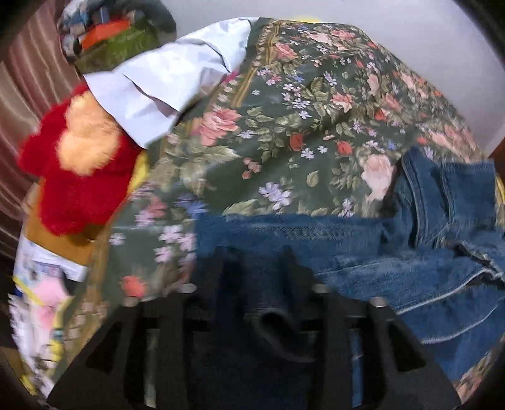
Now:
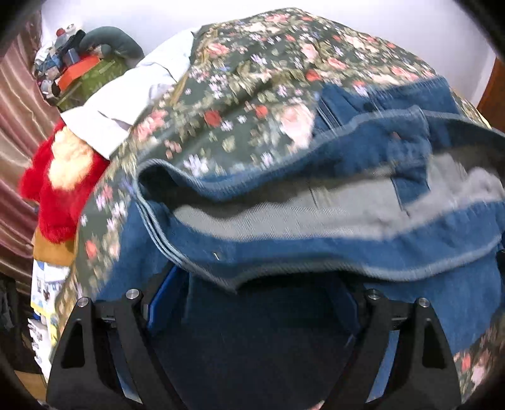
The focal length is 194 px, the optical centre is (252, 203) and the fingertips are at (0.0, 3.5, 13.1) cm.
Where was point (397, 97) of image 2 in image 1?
[458, 173]
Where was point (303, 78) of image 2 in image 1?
[373, 116]
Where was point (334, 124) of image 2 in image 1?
[416, 193]
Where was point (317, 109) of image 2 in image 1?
[403, 170]
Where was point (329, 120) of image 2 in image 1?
[413, 187]
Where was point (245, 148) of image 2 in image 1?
[328, 189]
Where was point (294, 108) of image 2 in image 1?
[378, 157]
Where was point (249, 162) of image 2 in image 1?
[333, 208]
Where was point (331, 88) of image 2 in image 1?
[422, 157]
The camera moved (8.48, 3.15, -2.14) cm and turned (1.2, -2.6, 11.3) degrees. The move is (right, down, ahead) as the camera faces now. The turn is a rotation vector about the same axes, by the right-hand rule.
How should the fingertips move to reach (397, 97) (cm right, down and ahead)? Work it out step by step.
In image 1: (458, 173)
Lens distortion: too large to triangulate
Estimated depth: about 13.6 cm
Right of the camera: about 15.0 cm
Down from the camera: about -11.0 cm
Offset = (right, down, depth) - fingertips = (15.0, -11.0, 13.6) - (0.0, 3.5, 13.1) = (15.0, -14.5, 0.5) cm
Between the fingers? no
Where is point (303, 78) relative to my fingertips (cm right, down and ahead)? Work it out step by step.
In image 1: (373, 116)
Lens distortion: too large to triangulate
Estimated depth: about 24.7 cm
Right of the camera: about 7.8 cm
Down from the camera: about -19.2 cm
Offset = (right, down, depth) - fingertips = (7.8, -19.2, 24.7) - (0.0, 3.5, 13.1) = (7.8, -22.7, 11.6) cm
Between the fingers? no
